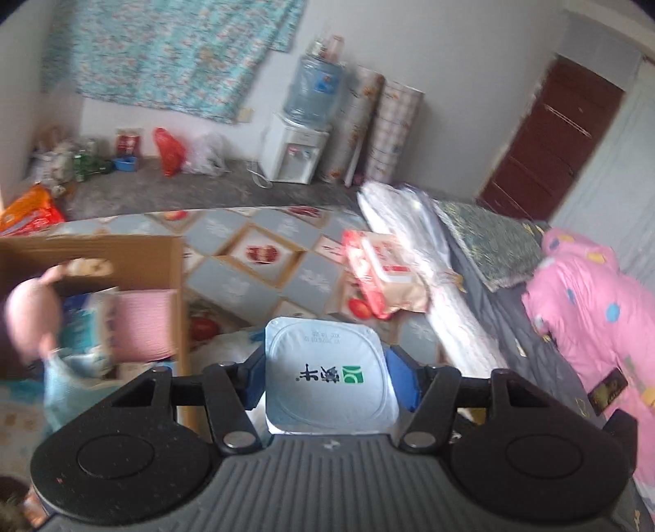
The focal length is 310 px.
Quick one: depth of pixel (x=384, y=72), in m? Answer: 1.59
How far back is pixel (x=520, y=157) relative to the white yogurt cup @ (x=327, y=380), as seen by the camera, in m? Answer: 2.07
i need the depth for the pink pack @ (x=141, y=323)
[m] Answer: 0.31
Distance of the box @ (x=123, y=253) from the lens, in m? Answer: 0.31
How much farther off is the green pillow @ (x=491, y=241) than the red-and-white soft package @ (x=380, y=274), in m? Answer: 0.22
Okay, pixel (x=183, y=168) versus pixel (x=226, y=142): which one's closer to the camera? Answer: pixel (x=183, y=168)
